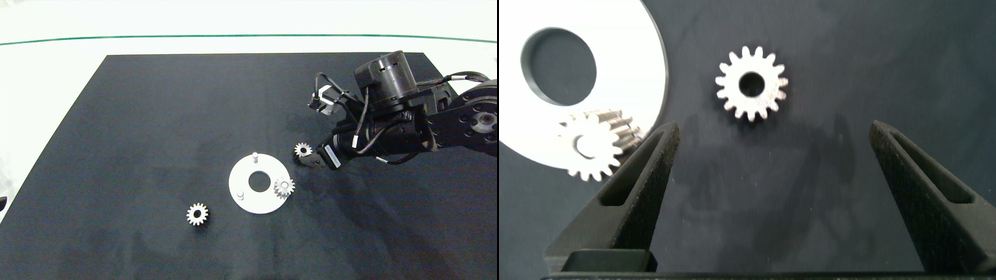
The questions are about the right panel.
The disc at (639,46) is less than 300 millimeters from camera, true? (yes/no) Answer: yes
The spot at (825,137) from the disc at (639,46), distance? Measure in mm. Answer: 139 millimeters
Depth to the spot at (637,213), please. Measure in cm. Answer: 8.0 centimeters
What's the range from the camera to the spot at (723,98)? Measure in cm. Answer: 17.3 centimeters
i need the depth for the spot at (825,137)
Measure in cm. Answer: 17.8 centimeters
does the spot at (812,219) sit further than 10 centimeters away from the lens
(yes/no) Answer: yes
